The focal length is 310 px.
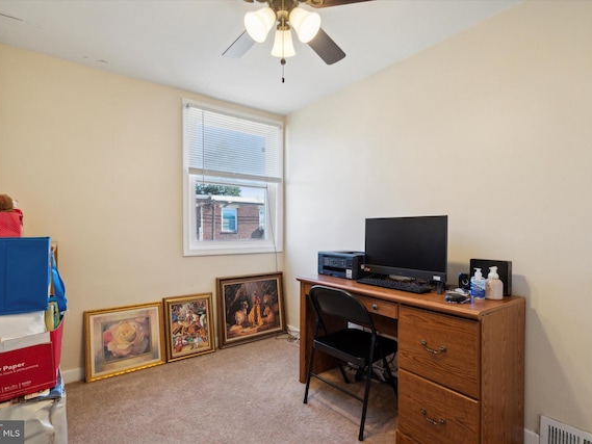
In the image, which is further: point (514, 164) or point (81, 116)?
point (81, 116)

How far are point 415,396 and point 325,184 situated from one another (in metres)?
1.96

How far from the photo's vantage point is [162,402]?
6.92ft

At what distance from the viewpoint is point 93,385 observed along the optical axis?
232 centimetres

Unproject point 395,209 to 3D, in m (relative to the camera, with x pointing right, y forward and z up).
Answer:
(0.79, 2.50, 0.10)

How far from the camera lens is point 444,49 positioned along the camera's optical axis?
219 centimetres

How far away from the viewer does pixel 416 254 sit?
2.03m

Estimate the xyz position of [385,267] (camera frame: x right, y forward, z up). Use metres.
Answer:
(0.62, 2.20, -0.32)

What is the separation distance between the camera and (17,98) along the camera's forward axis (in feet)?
7.18

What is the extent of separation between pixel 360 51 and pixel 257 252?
213cm

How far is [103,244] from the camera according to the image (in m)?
2.52

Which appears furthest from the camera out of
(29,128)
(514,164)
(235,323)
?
(235,323)

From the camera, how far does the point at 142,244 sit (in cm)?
272

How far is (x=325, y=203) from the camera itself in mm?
3106

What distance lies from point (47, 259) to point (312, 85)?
2.44m

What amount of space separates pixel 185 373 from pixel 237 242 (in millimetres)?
1340

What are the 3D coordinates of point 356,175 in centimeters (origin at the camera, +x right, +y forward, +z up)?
(54, 281, 42)

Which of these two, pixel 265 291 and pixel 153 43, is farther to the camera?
pixel 265 291

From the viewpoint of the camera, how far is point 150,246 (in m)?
2.76

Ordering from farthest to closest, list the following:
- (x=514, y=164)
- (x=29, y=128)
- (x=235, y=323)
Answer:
1. (x=235, y=323)
2. (x=29, y=128)
3. (x=514, y=164)

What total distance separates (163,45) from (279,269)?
2397 mm

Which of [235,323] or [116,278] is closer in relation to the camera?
[116,278]

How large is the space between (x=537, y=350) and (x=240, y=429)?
175 cm
